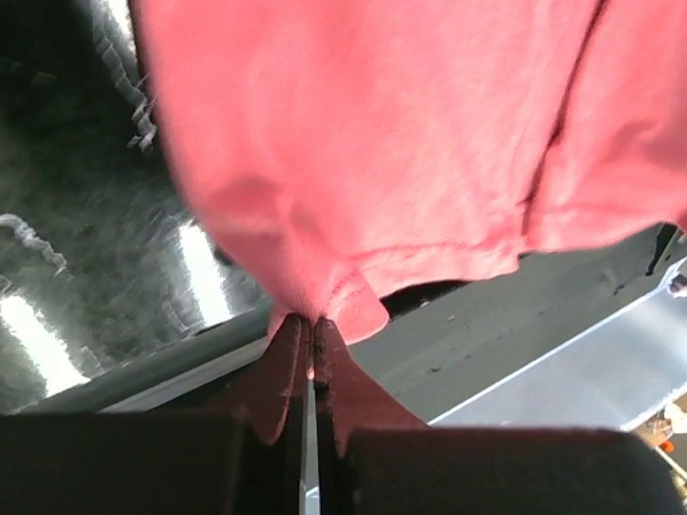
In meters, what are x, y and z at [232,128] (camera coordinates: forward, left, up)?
(0.134, 0.029, 0.034)

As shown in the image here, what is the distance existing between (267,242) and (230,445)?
119 millimetres

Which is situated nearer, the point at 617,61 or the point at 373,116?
the point at 373,116

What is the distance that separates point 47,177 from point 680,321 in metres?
0.576

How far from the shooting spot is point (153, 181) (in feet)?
0.440

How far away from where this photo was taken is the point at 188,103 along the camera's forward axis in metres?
0.124

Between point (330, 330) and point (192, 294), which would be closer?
point (330, 330)

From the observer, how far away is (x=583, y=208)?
0.758 ft

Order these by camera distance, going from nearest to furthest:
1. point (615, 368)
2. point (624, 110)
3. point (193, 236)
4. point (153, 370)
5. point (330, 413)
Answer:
point (330, 413)
point (193, 236)
point (153, 370)
point (624, 110)
point (615, 368)

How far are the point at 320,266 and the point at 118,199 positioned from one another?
60mm

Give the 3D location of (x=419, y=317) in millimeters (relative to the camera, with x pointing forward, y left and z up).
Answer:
(247, -35, -28)

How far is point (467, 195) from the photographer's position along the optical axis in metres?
0.193

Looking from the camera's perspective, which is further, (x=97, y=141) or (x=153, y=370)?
(x=153, y=370)

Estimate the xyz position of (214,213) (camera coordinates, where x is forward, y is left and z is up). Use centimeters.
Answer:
(14.6, 3.7, 1.2)

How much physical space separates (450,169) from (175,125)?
9.5 centimetres

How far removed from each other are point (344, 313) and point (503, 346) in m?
0.184

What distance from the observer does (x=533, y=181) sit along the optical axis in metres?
0.220

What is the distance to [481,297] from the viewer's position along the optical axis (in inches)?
10.55

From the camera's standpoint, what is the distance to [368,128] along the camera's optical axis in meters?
0.156

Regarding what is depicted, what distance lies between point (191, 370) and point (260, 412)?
123 millimetres

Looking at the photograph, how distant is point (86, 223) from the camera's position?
13.1cm

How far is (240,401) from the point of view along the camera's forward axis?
0.268 feet

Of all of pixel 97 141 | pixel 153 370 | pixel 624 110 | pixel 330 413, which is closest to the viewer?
pixel 330 413
